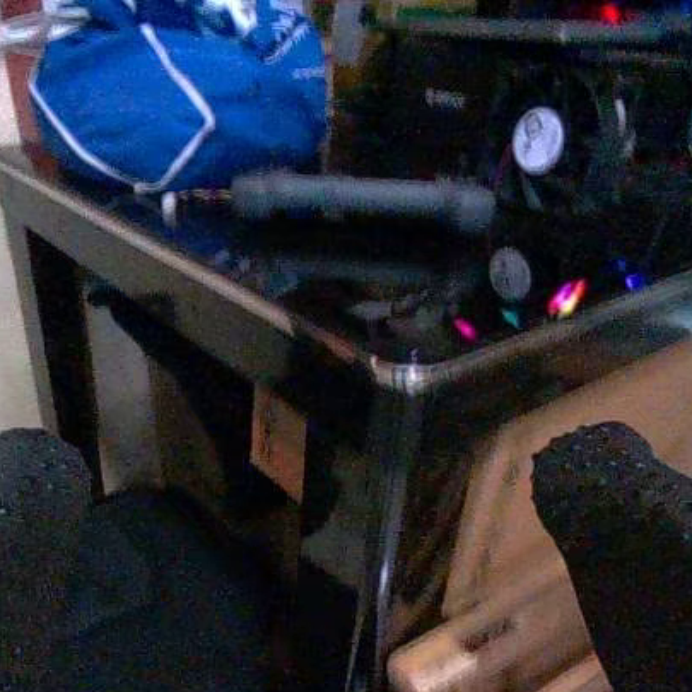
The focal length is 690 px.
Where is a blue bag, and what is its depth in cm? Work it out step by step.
Pixel: (158, 94)
Edges: (31, 96), (325, 96)
Span in the image = 325 - 31 = 294 px
Real span: about 27.3 cm
Distance = focal length * real span / span in the image = 690 * 27.3 / 294 = 64.1 cm
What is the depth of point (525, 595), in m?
0.498
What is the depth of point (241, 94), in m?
0.596
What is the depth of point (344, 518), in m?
0.421
